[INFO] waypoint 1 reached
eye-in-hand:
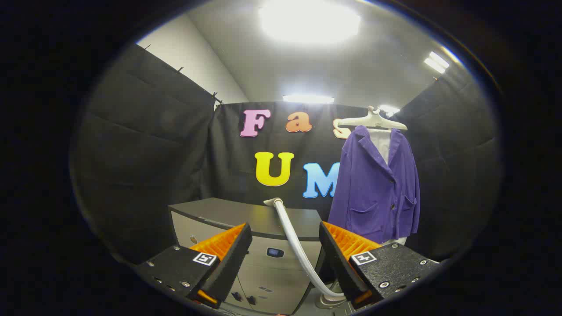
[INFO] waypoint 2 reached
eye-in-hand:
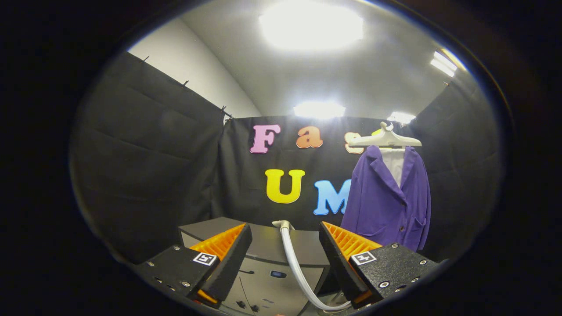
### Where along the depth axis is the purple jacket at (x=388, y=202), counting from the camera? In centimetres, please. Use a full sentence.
The camera sees the purple jacket at (x=388, y=202) at a depth of 40.7 centimeters.

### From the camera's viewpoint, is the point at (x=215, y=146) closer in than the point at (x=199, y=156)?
No

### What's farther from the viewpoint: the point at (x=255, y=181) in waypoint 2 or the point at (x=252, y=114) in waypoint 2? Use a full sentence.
Given the point at (x=255, y=181) in waypoint 2 and the point at (x=252, y=114) in waypoint 2, the farther one from the lens is the point at (x=252, y=114) in waypoint 2.

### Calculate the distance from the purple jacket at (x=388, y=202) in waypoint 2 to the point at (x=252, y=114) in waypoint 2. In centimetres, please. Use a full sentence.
The 3D distance between the purple jacket at (x=388, y=202) in waypoint 2 and the point at (x=252, y=114) in waypoint 2 comes to 251.5 centimeters.

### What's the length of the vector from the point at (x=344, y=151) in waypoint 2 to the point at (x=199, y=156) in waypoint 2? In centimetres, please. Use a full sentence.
distance from the point at (x=344, y=151) in waypoint 2 to the point at (x=199, y=156) in waypoint 2 is roughly 115.4 centimeters

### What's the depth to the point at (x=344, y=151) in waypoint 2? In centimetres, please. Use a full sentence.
The camera is separated from the point at (x=344, y=151) in waypoint 2 by 111.4 centimeters.

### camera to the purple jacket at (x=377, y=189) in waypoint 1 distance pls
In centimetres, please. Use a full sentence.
In camera coordinates, the purple jacket at (x=377, y=189) in waypoint 1 has a depth of 46.1 centimeters.

